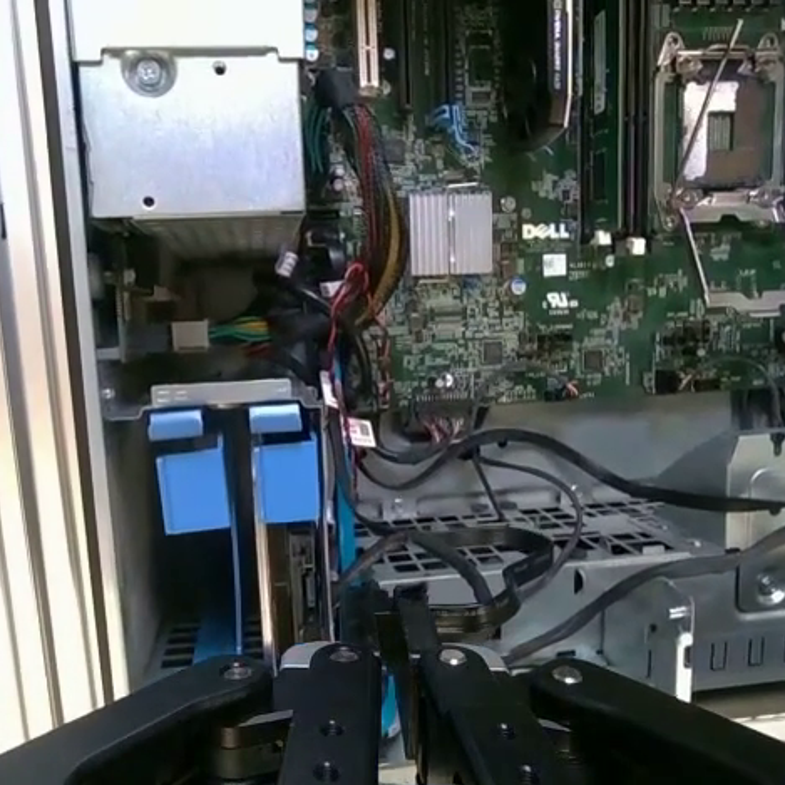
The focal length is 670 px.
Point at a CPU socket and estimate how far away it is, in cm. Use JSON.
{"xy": [720, 129], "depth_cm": 35.7}
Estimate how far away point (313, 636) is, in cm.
22.7
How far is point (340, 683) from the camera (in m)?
0.10
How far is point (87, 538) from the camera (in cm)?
20.0
